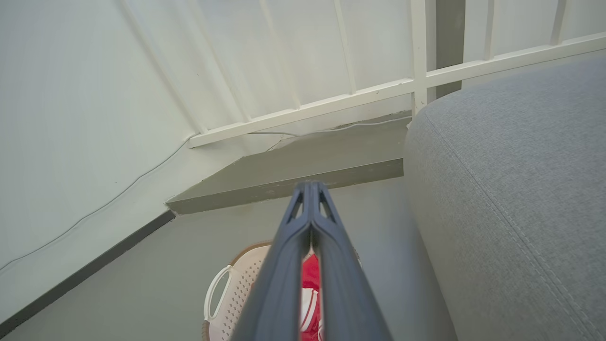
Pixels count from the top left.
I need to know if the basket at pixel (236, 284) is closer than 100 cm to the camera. Yes
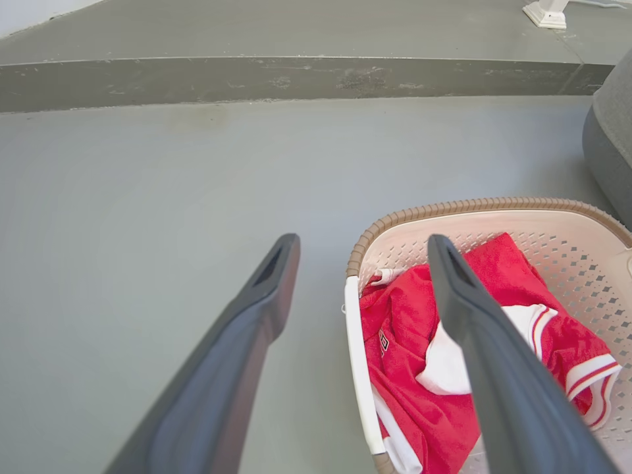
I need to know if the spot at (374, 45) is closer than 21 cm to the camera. No
